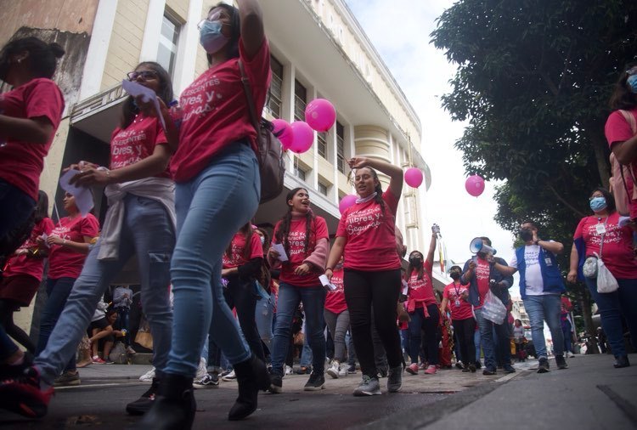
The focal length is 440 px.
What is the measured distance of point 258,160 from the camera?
223cm

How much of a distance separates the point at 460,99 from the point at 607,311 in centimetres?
813

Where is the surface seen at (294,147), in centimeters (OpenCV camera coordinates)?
(-50, -139, 902)

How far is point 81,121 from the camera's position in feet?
27.0

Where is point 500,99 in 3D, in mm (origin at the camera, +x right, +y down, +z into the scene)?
(4690, -2963, 11289)

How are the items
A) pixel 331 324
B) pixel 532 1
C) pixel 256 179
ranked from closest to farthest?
pixel 256 179
pixel 331 324
pixel 532 1

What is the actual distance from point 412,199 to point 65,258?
2462 cm

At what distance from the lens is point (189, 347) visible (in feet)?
5.50

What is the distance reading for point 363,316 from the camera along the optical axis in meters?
3.59

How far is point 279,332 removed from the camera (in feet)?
13.4

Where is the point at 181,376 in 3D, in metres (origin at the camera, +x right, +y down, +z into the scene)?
(-0.51, 0.60, 1.62)

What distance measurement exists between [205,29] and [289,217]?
8.65 ft

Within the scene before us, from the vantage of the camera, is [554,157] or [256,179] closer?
[256,179]

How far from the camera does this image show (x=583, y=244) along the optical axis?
5.18 m

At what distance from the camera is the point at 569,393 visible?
181 cm

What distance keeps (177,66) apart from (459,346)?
913 cm

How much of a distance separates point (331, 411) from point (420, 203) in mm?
27122

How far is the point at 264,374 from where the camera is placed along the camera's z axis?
2.36 m

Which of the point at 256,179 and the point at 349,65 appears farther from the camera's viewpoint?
the point at 349,65

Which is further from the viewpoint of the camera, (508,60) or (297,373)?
(508,60)

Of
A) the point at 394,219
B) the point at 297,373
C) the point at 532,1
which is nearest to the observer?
the point at 394,219

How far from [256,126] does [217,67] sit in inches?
14.1

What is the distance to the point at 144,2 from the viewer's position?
1029 centimetres
